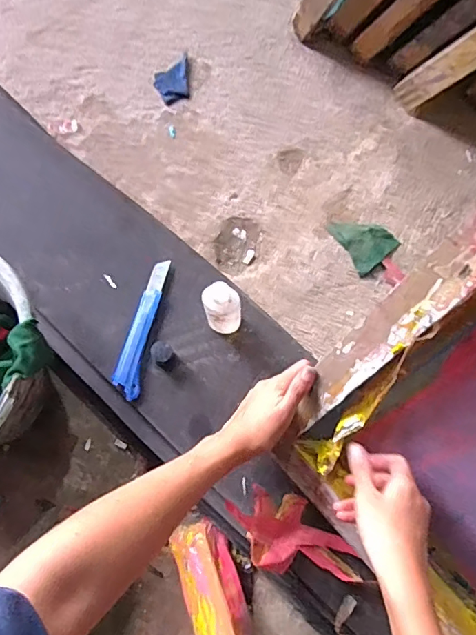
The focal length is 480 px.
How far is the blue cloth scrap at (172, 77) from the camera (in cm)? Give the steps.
Opposite edges: (184, 53), (184, 99)
Actual size ~ 6.9 cm
Apparent size = 99 - 53 = 46 px
Distance from the camera = focal length * actual size / apparent size = 480 * 6.9 / 46 = 72.0 cm
